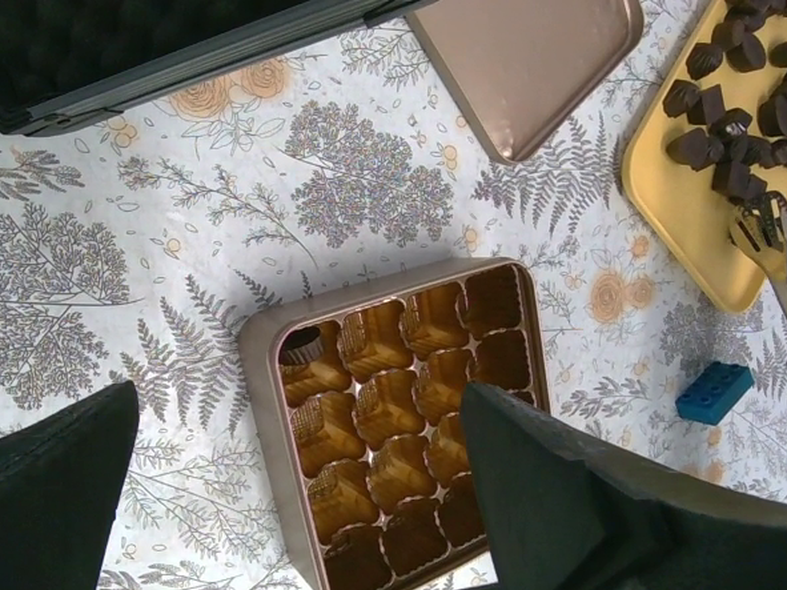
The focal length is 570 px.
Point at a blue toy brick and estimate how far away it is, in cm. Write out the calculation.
Position in the image: (723, 382)
Opposite edges: (689, 419), (741, 365)
Size in pixels = √((741 − 689)² + (419 − 365)²) = 75 px
True size ≈ 6.9 cm
Depth = focal length × true size / size in pixels = 570 × 6.9 / 75 = 52.4 cm
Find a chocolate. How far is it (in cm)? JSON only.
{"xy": [703, 60], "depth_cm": 47.8}
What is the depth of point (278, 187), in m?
0.349
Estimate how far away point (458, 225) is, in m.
0.407
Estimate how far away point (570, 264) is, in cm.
45.5
